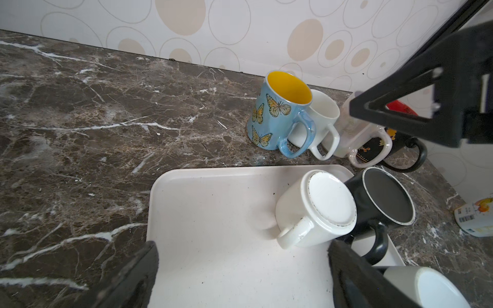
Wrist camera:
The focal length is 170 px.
Q: To put the blue butterfly-print mug at (283, 102) where the white ceramic mug at (427, 287) is, should it go right or left in the photo? Format: JSON
A: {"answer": "right"}
Q: Considering the gripper fingers open to 5 centimeters, is the blue butterfly-print mug at (283, 102) too wide to fit between them? Format: JSON
A: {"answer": true}
Q: With respect to the camera, is the white ceramic mug at (427, 287) moved farther or closer when it's brought to the blue butterfly-print mug at (283, 102)? Format: JSON
A: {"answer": "farther"}
Q: If the blue butterfly-print mug at (283, 102) is your reference, is the white ceramic mug at (427, 287) up or down in this image? Format: JSON
A: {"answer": "down"}
